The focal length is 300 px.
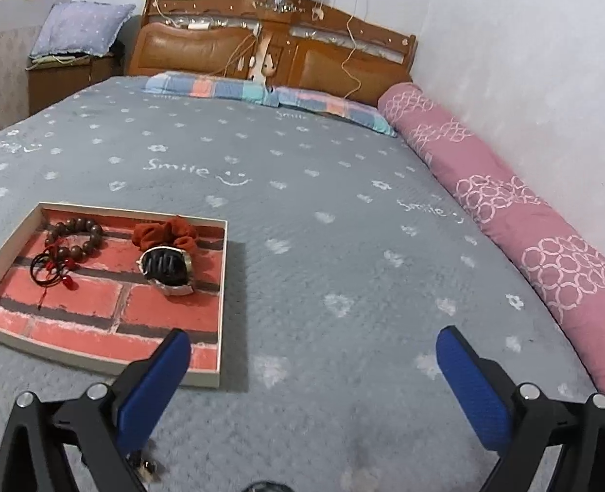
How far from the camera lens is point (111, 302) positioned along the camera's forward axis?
11.55 inches

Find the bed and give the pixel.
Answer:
[359,232]

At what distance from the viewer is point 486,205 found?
0.725 meters

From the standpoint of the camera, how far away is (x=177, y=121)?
859mm

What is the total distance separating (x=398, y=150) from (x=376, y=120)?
0.297 m

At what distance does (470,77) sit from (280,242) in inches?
51.10

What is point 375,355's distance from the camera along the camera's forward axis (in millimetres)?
331

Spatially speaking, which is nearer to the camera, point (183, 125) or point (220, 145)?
point (220, 145)

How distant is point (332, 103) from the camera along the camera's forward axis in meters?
1.389

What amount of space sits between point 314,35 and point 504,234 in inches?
63.27

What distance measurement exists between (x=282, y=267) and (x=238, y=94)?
3.740 ft

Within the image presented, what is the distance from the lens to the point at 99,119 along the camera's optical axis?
2.510ft

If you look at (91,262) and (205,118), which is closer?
(91,262)

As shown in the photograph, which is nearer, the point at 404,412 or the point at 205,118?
the point at 404,412

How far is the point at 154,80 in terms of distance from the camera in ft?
3.796

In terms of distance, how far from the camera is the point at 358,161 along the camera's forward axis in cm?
90.8

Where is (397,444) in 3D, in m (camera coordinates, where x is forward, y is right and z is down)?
(0.240, 0.093, 0.198)

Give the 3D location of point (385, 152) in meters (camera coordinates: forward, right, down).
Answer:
(1.085, 0.317, -0.359)

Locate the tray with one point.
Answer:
(216, 310)
